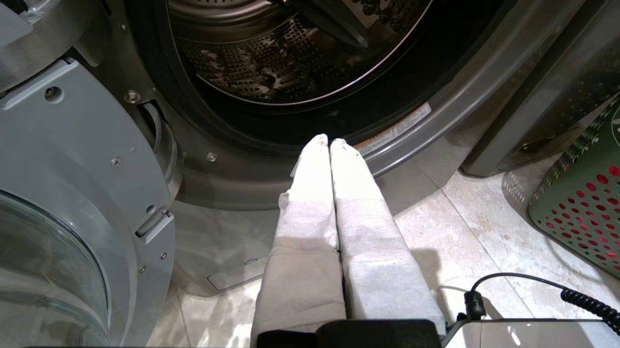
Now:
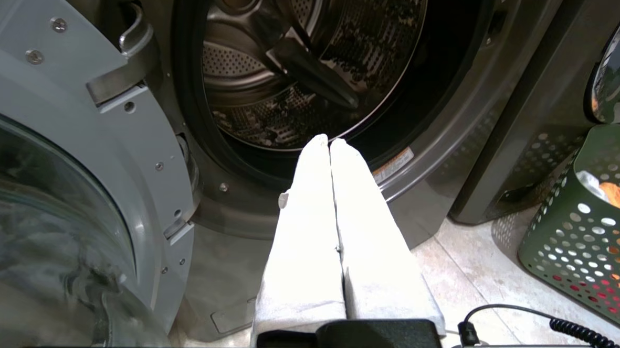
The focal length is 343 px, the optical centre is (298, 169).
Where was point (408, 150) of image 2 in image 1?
[426, 105]
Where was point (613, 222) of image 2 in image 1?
out of view
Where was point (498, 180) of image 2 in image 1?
[519, 132]
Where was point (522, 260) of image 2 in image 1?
[531, 215]
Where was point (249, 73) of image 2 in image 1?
[241, 2]
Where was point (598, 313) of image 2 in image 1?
[602, 270]
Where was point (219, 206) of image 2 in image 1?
[207, 177]
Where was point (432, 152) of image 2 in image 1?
[452, 107]
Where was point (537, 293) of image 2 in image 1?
[543, 249]
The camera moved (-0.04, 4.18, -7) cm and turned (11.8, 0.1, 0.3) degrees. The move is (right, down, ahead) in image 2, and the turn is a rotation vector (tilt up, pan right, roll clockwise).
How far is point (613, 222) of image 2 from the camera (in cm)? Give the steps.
Same point in image 1: out of view, so can't triangulate
Depth by eye ≈ 59.5 cm
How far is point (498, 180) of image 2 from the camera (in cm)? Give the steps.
Same point in image 1: (519, 132)
Lens distortion: small
With the camera's turn undone = (519, 132) rotated by (-11.8, -0.1, -0.3) degrees = (518, 202)
Parallax in y = 202 - 180 = 22 px
Pixels from centre = 202 - 169 = 33 px
Depth = (focal length × move down - pixels from centre × move ahead) / parallax = (343 × 4.18 - 33 × (-7)) / 22 = (1433.74 - (-231)) / 22 = 1664.74 / 22 = 75.7 cm
